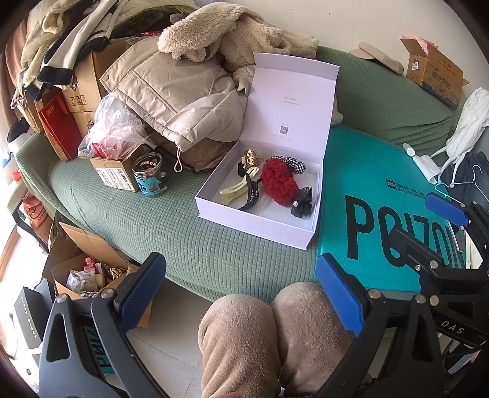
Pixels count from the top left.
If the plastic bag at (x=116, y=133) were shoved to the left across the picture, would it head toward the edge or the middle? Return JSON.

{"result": "the edge"}

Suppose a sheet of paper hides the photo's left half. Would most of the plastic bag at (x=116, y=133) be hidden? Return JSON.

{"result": "yes"}

